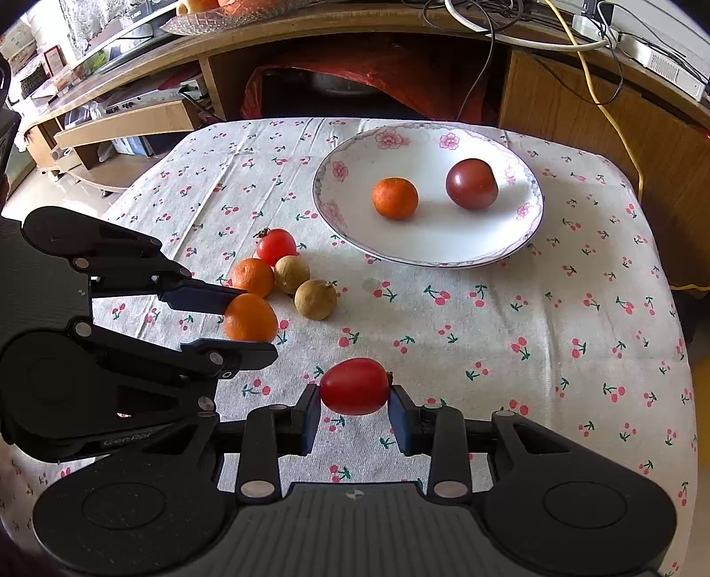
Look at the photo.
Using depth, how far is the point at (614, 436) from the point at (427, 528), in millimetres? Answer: About 183 mm.
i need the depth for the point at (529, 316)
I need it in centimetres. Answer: About 19.7 cm.
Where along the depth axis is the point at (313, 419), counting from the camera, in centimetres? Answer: About 11.6 cm.
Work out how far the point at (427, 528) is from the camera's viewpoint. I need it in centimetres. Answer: About 4.4 cm.
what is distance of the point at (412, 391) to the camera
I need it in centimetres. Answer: About 18.4 cm.
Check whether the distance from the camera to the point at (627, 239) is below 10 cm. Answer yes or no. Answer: No.
